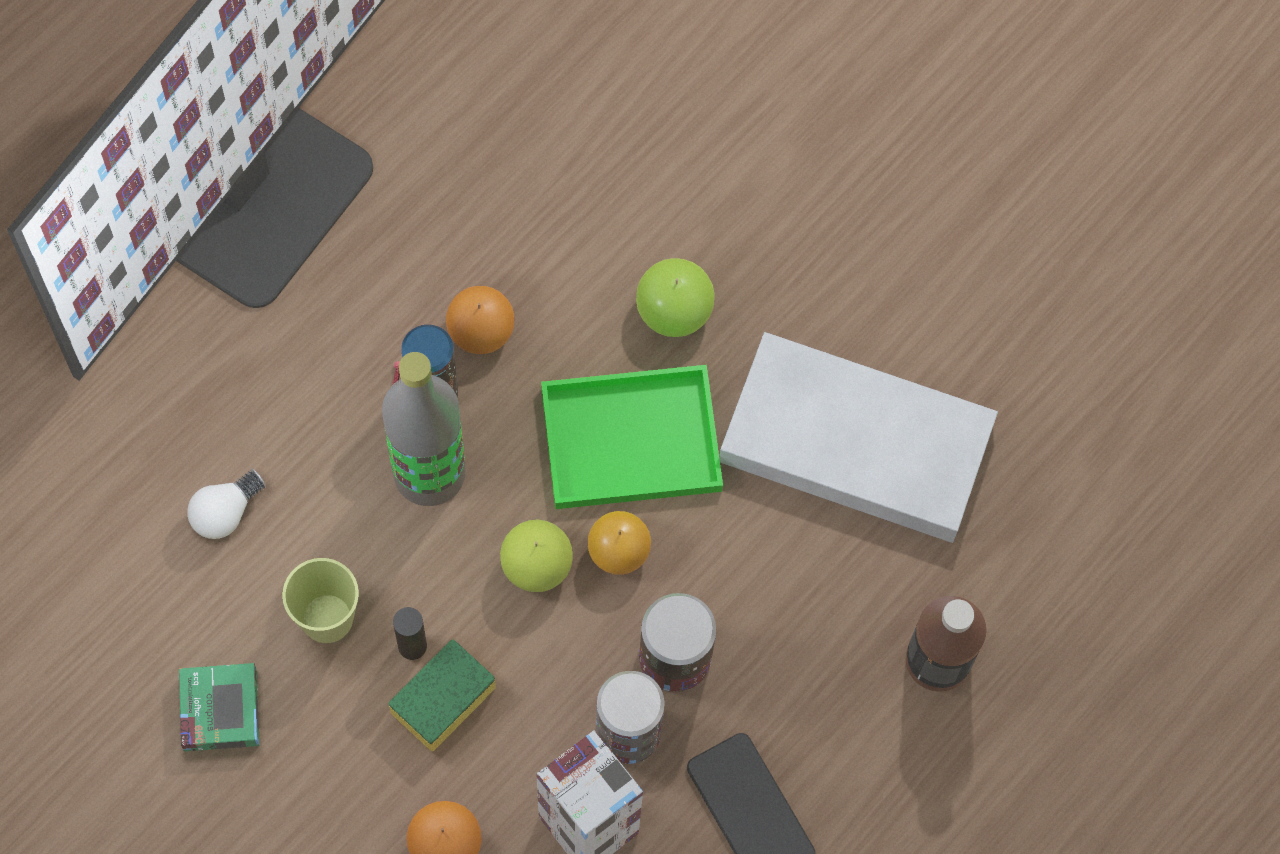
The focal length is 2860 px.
1. Tell me the distance from the viewpoint to the monitor at <198, 171>. Answer in feet. Leave out the unit.
9.4
2. Work out how far point <473, 326> is from the camera's viewpoint. Answer in feet. Leave out the unit.
9.8
3. How far away does the box at <219, 707> sit from the point where this was shot? Answer in feet. Leave out the unit.
9.4
4. Tell me the distance from the viewpoint to the can at <630, 715>. Answer in feet. Leave out the unit.
9.1
5. Where along the depth axis is point <235, 739>, counting from the camera? Answer in feet. Leave out the unit.
9.4
